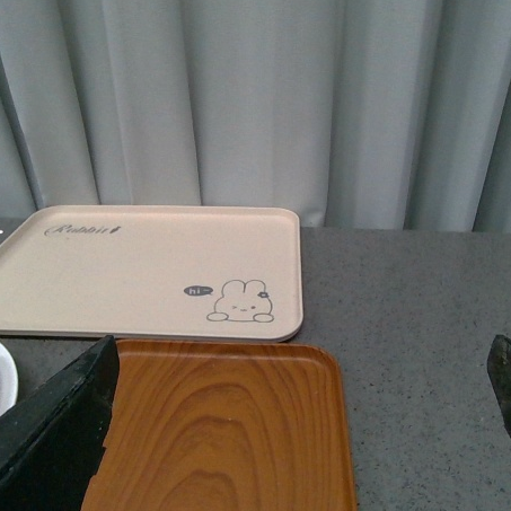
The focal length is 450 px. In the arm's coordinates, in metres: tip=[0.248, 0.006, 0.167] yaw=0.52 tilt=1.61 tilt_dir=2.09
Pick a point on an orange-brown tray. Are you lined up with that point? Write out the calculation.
Orange-brown tray: pixel (220, 426)
Spot straight below the gripper: below the picture
Offset right in the picture ≈ -0.043 m
Offset up in the picture ≈ 0.168 m
Picture right, in the arm's axes = (cos(yaw), sin(yaw)) = (cos(0.52), sin(0.52)) = (0.868, 0.497)
Picture up, in the arm's axes = (-sin(yaw), cos(yaw)) = (-0.497, 0.868)
Move = offset right · picture right + offset up · picture up = -0.043 · (0.868, 0.497) + 0.168 · (-0.497, 0.868) = (-0.121, 0.124) m
Target = tip + move = (0.248, 0.006) + (-0.121, 0.124) = (0.127, 0.130) m
Distance to move = √((-0.121)² + 0.124²) = 0.173 m
Lined up (within 0.02 m)? 0.173 ≥ 0.02, so no
